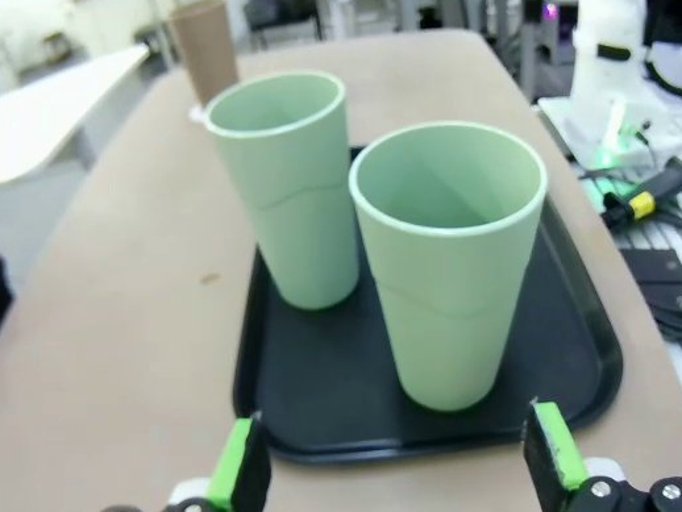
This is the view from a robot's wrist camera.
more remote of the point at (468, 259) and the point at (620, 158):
the point at (620, 158)
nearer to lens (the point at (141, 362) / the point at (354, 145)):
the point at (141, 362)
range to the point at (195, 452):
12 inches
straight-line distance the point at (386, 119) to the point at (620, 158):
16 inches
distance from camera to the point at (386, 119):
22 inches
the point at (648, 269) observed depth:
20 inches
